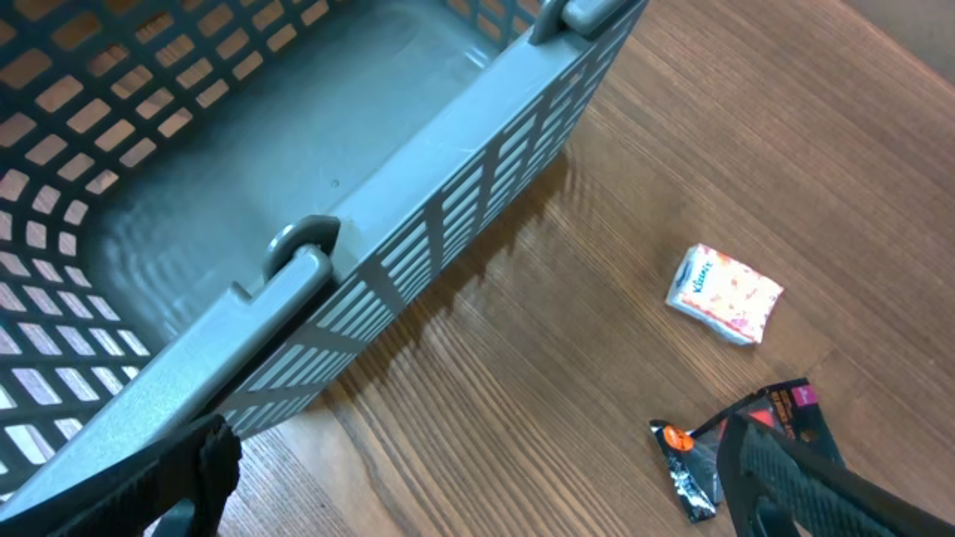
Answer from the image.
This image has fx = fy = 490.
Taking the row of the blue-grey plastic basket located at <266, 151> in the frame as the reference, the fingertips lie below it.
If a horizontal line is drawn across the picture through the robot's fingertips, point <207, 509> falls below it.
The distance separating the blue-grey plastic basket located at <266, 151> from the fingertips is 36.7 centimetres.
